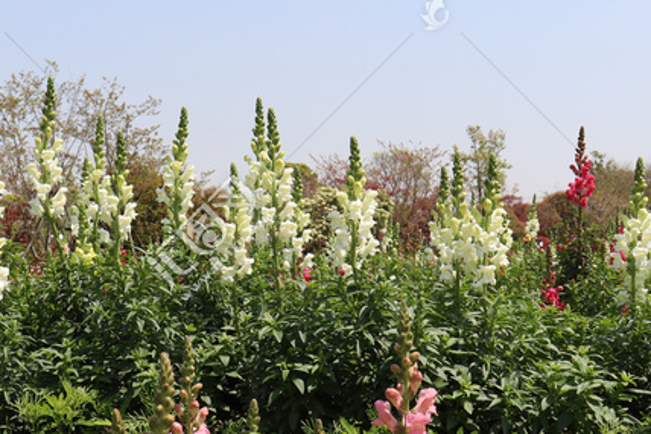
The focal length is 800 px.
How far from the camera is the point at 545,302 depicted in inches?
326

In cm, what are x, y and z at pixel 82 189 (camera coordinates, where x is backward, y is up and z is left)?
(-759, 27, 237)

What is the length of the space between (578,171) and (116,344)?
541 cm

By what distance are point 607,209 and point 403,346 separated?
2277 cm

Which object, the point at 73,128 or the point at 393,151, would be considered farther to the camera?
the point at 393,151

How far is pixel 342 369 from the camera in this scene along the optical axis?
18.6 feet

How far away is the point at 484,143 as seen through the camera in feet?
102

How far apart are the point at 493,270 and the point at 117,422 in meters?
4.43

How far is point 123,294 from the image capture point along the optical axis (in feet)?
20.4

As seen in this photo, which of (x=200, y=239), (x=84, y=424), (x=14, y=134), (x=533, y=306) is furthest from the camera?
(x=14, y=134)

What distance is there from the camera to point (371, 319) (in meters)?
5.72

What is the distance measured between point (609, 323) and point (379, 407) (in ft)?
11.7

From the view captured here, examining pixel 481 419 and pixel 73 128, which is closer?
pixel 481 419

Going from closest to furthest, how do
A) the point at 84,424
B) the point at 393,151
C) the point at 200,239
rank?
1. the point at 84,424
2. the point at 200,239
3. the point at 393,151

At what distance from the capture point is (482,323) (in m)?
5.89

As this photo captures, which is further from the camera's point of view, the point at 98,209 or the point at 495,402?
the point at 98,209

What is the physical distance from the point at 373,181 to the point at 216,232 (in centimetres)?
1740

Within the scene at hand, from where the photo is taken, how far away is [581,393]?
5348 millimetres

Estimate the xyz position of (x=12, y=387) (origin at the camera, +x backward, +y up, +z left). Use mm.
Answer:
(-5584, -1255, 2289)

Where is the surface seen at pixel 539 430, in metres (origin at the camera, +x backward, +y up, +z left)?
(-5.47, -1.40, -1.38)

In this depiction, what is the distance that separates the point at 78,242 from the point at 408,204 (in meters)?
17.6

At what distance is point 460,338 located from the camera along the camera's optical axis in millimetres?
5784

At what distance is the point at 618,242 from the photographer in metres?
7.36
